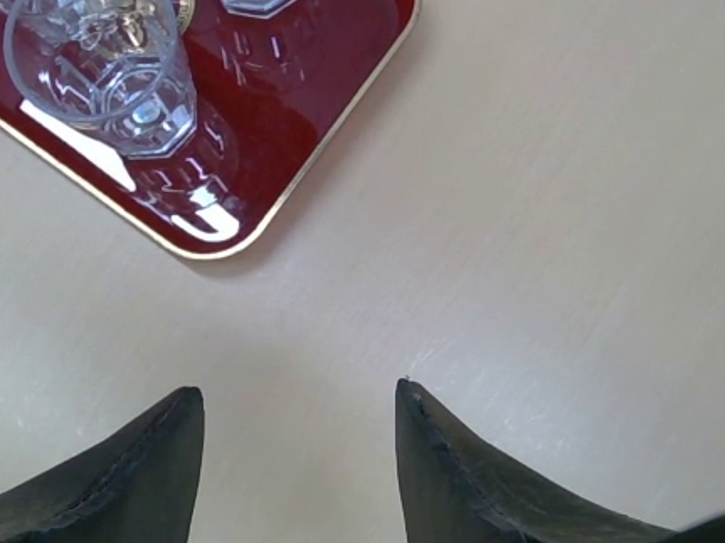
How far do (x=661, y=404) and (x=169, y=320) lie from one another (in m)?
0.222

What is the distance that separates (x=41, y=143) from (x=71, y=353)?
9.9cm

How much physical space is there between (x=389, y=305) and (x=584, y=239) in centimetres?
9.3

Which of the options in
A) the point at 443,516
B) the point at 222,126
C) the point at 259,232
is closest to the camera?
the point at 443,516

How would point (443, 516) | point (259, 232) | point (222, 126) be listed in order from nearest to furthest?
point (443, 516) → point (259, 232) → point (222, 126)

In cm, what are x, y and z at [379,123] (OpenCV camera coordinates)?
(0.7, -6.8, 31.2)

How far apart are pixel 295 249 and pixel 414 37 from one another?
0.374 ft

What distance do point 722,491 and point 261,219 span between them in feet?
0.765

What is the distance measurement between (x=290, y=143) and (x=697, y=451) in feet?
0.740

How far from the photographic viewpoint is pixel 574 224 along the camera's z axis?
30.7 centimetres

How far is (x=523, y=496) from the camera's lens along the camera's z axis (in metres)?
0.083

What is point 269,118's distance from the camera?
1.009ft

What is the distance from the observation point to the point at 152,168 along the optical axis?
30.3 centimetres

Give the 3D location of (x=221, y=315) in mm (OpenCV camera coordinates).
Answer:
(-64, 20, 296)

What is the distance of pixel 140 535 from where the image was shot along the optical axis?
9.2 centimetres

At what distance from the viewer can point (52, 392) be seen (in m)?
0.289

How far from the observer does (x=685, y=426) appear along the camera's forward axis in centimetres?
29.4

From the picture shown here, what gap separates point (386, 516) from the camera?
0.285m

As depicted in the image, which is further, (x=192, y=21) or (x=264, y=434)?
(x=192, y=21)

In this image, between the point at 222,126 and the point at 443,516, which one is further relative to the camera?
the point at 222,126

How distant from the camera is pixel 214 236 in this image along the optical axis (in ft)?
0.974

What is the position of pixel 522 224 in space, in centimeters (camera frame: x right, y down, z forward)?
(7.2, -2.1, 30.6)

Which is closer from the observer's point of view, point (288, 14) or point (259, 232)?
point (259, 232)
